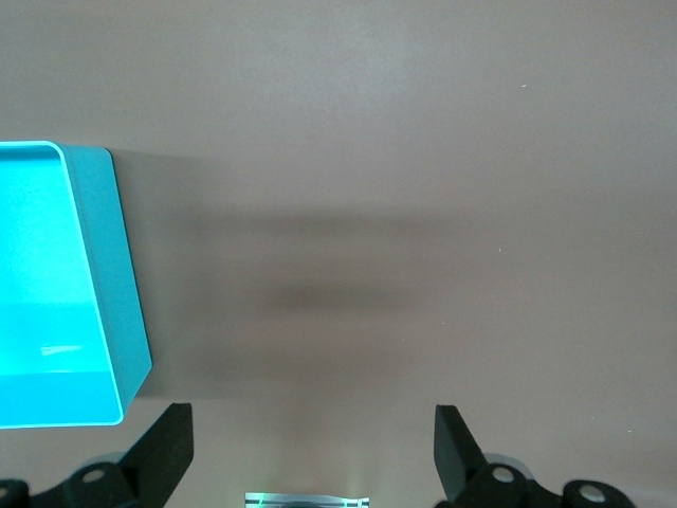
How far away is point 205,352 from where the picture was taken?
56.5cm

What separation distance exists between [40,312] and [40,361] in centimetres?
7.5

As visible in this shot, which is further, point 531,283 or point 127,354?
point 531,283

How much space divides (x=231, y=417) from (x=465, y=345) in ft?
1.159

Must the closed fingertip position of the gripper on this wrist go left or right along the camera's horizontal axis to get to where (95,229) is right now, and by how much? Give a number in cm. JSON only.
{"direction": "left", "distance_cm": 25.6}

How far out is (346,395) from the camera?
1.925 feet

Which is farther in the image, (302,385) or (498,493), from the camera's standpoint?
(302,385)

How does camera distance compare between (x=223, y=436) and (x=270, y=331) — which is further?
(x=223, y=436)

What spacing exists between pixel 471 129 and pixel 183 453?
0.448m

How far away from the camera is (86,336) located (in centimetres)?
55.7

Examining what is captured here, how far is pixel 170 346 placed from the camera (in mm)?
562

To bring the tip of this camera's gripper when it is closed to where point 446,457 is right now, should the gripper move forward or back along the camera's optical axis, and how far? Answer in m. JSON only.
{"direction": "back", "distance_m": 0.034}

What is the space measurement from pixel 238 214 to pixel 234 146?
3.19 inches

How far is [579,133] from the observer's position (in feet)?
1.562

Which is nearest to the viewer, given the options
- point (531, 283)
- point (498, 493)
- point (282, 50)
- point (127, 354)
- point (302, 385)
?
point (498, 493)

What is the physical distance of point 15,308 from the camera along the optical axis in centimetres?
54.5

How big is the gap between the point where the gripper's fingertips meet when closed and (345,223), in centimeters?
36.1

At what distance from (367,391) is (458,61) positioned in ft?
1.437

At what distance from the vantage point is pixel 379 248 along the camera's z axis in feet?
1.703

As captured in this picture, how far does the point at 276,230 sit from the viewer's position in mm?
512

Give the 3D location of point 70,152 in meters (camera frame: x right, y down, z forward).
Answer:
(-0.270, -0.105, 0.403)

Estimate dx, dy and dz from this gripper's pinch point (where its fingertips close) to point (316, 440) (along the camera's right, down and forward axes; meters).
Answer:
(-0.027, 0.210, 0.447)

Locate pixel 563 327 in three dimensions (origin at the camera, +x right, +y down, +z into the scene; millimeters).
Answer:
(301, 94, 554)

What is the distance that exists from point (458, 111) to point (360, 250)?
0.656 ft

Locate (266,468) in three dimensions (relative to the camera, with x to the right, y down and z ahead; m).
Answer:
(-0.117, 0.323, 0.628)

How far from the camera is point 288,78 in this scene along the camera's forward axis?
1.505 feet

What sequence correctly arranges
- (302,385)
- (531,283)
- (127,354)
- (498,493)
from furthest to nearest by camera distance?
(302,385)
(531,283)
(127,354)
(498,493)
